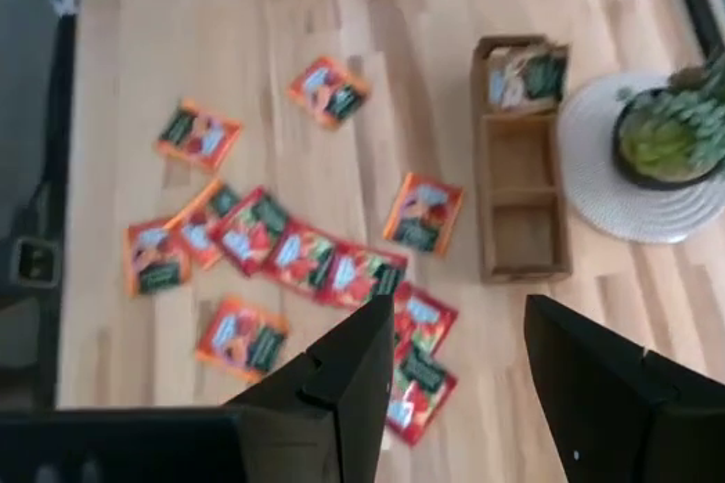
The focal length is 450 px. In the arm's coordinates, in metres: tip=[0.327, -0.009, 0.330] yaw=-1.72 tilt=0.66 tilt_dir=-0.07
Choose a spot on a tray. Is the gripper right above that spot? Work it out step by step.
Tray: at (523, 165)
Spot straight below the gripper: (454, 356)
Gap right in the image ≈ 0.075 m
Gap up in the image ≈ 0.193 m
Image right, in the arm's axes = (cos(yaw), sin(yaw)) = (cos(-1.72), sin(-1.72)) = (-0.149, -0.989)
Image up, in the arm's axes = (-sin(yaw), cos(yaw)) = (0.989, -0.149)
Move = gap right × image right + gap up × image up = 0.075 × (-0.149, -0.989) + 0.193 × (0.989, -0.149) = (0.180, -0.103) m
Goal = tip + move = (0.327, -0.009) + (0.180, -0.103) = (0.507, -0.112) m
Distance to move = √(0.180² + (-0.103)²) = 0.207 m
Lined up (within 0.02 m)? 0.207 ≥ 0.02, so no
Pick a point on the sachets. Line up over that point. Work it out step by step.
Sachets: at (306, 255)
Spot straight below the gripper: (454, 356)
Gap right in the image ≈ -0.148 m
Gap up in the image ≈ 0.097 m
Image right, in the arm's axes = (cos(yaw), sin(yaw)) = (cos(-1.72), sin(-1.72)) = (-0.149, -0.989)
Image up, in the arm's axes = (-sin(yaw), cos(yaw)) = (0.989, -0.149)
Move = gap right × image right + gap up × image up = -0.148 × (-0.149, -0.989) + 0.097 × (0.989, -0.149) = (0.118, 0.132) m
Goal = tip + move = (0.327, -0.009) + (0.118, 0.132) = (0.445, 0.123) m
Distance to move = √(0.118² + 0.132²) = 0.177 m
Lined up already (within 0.02 m)? 0.177 ≥ 0.02, so no
